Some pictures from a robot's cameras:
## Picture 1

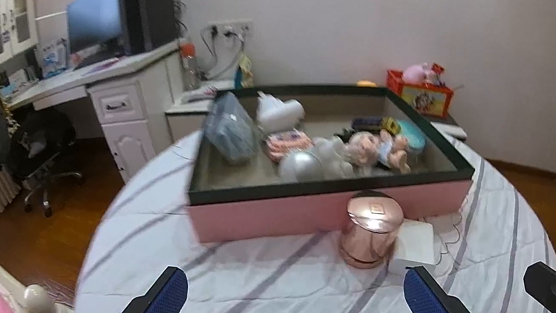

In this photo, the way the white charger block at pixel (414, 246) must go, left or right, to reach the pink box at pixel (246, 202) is left.
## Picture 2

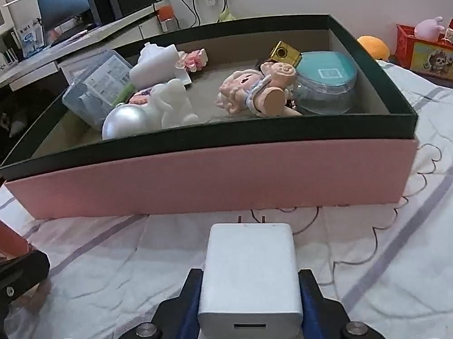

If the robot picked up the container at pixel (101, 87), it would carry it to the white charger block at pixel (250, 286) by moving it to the right in the frame.
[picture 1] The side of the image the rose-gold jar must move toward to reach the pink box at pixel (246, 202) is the left.
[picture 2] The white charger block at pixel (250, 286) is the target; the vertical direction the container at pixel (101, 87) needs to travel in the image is down.
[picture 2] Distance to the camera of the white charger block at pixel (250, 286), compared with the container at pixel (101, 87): closer.
